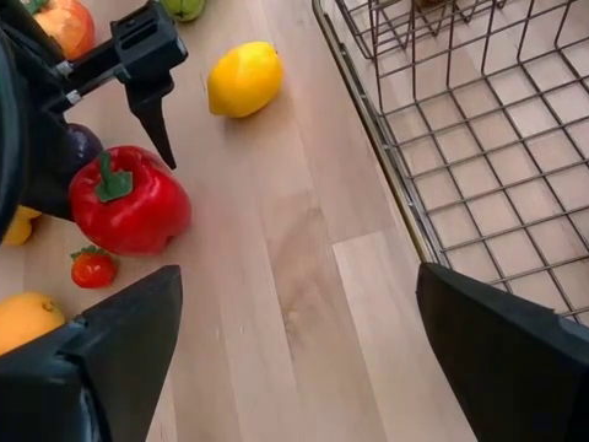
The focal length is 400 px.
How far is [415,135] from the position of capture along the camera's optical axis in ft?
1.023

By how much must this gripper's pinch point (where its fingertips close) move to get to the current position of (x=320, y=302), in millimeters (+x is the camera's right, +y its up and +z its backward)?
(18, -40, -177)

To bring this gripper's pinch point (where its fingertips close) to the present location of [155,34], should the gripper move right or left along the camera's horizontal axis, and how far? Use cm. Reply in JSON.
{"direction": "left", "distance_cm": 7.4}

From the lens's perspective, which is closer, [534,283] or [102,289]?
[534,283]

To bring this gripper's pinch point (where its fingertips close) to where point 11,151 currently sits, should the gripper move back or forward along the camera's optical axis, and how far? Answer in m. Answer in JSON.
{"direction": "forward", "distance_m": 0.038}

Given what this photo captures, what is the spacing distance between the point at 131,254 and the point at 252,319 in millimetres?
104

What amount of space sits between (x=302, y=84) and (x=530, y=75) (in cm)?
17.2

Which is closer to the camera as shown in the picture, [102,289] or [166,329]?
[166,329]

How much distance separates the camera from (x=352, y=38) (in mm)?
353

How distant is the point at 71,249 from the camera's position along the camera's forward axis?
1.143ft

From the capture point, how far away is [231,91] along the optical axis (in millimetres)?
315

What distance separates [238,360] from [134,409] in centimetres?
21.9

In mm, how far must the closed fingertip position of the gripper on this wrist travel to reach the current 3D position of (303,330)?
183

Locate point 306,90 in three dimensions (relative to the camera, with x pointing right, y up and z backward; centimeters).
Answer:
(0.9, 11.3, -34.7)

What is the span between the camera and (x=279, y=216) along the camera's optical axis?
12.39 inches

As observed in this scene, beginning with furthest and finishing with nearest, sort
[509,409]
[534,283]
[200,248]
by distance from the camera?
[200,248] > [534,283] > [509,409]

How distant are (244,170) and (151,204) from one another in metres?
0.093

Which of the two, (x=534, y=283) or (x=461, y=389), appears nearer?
(x=461, y=389)

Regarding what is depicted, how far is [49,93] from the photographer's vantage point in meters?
0.198

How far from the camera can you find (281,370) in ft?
0.910

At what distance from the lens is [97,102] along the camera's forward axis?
0.402 metres

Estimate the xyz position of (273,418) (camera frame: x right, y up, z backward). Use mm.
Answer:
(-15, -134, -269)

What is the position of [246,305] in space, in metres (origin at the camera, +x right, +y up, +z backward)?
(-0.037, -0.063, -0.297)

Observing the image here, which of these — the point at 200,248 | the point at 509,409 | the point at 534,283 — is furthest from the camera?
the point at 200,248

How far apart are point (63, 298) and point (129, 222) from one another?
132 mm

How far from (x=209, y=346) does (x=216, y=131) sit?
0.607 feet

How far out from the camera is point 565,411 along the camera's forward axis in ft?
0.211
